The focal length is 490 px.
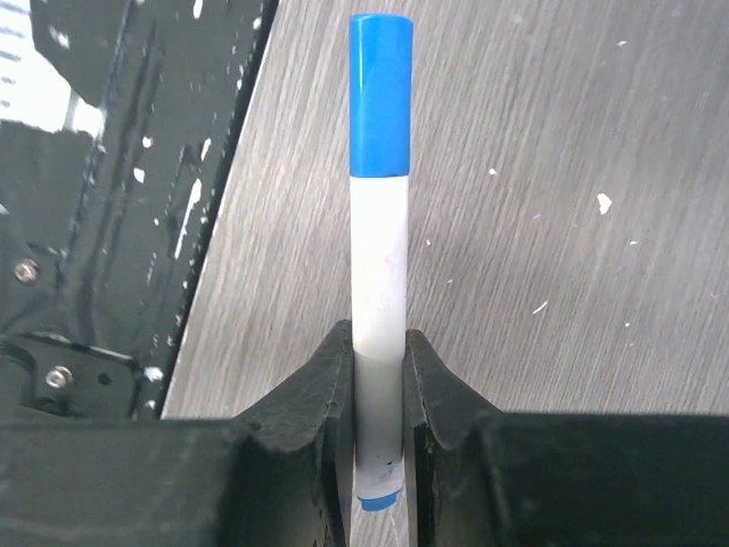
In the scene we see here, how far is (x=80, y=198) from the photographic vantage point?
0.818 feet

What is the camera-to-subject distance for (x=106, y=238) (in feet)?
0.828

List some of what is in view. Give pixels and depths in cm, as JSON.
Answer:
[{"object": "white pen", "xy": [379, 274], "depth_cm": 10.8}, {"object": "satin blue plastic cap", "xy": [381, 97], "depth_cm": 9.6}]

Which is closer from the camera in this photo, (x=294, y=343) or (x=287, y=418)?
(x=287, y=418)

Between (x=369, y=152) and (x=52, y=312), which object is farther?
(x=52, y=312)

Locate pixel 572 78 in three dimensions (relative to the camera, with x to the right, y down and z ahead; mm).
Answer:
(108, -102, 251)

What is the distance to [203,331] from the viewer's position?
25.9 centimetres

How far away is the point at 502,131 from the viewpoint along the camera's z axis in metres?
0.253

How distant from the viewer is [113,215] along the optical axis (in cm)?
25.2

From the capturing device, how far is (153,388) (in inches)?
10.26

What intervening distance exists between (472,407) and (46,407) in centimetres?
24.5

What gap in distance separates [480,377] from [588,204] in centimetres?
10.9

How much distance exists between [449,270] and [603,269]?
85 millimetres

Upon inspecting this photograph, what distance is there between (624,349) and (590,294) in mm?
37

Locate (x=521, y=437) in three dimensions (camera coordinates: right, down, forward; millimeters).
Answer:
(11, 11, 33)

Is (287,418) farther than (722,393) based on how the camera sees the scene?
No

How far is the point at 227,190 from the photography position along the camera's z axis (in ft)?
0.830

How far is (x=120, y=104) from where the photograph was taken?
0.246 m
